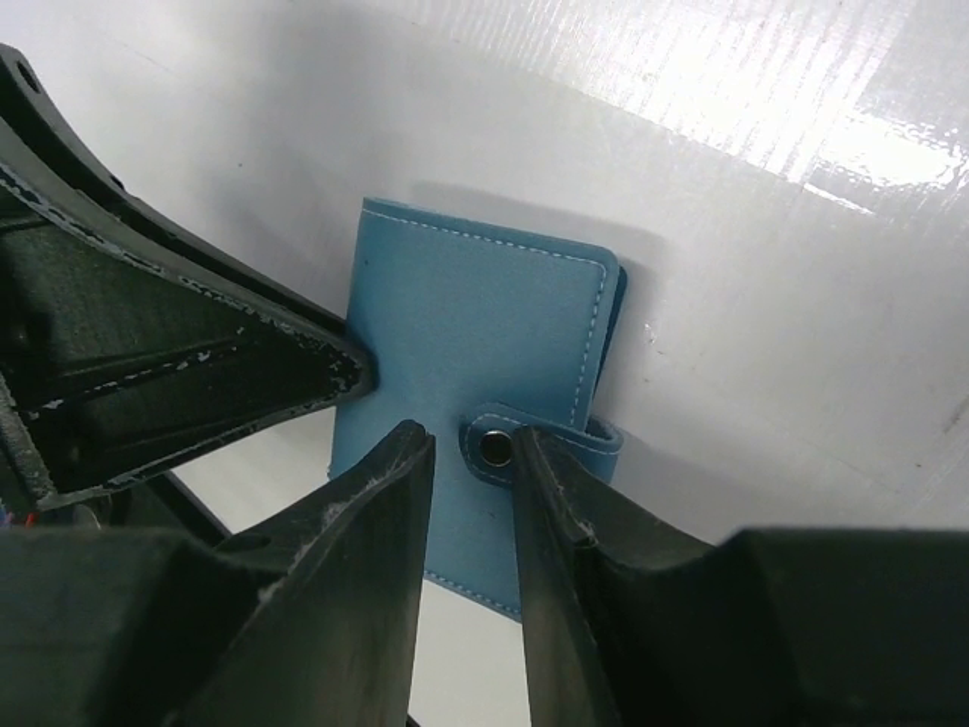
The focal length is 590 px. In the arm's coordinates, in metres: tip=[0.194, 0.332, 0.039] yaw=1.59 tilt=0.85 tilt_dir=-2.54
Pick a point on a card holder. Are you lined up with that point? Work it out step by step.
Card holder: pixel (486, 321)
Going straight down, the gripper lands at: (478, 437)
Offset right in the picture ~ 0.001 m
Offset up in the picture ~ 0.029 m
Picture right, in the arm's axes = (cos(yaw), sin(yaw)) = (cos(1.59), sin(1.59)) = (-0.019, 1.000)
Picture up, in the arm's axes = (-sin(yaw), cos(yaw)) = (-1.000, -0.019)
Move = offset right * picture right + offset up * picture up = 0.001 * (-0.019, 1.000) + 0.029 * (-1.000, -0.019) = (-0.029, 0.000) m
Target = tip + move = (0.194, 0.332) + (-0.029, 0.000) = (0.165, 0.332) m
Distance to move = sqrt((-0.029)**2 + 0.000**2) = 0.029 m
Lined up (within 0.02 m)? 0.029 >= 0.02, so no
